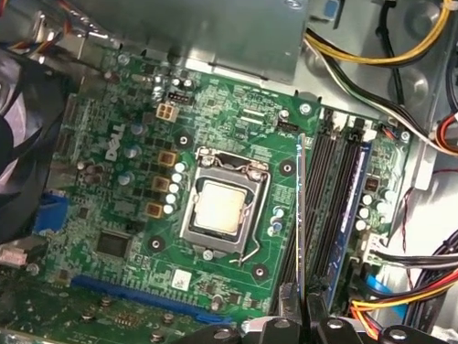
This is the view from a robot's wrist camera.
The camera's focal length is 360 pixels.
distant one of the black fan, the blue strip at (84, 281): The blue strip.
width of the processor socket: 5cm.
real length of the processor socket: 7cm.
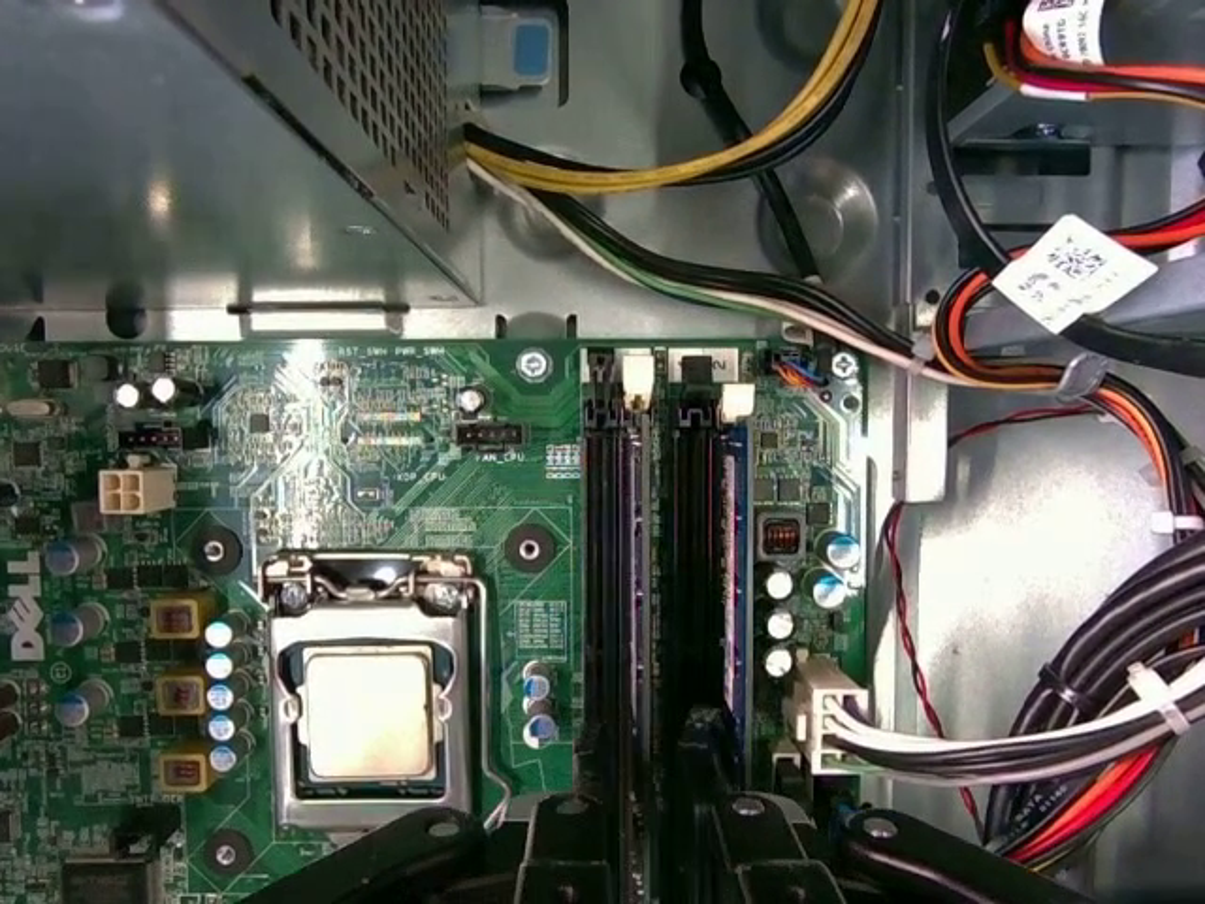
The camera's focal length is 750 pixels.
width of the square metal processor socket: 3cm.
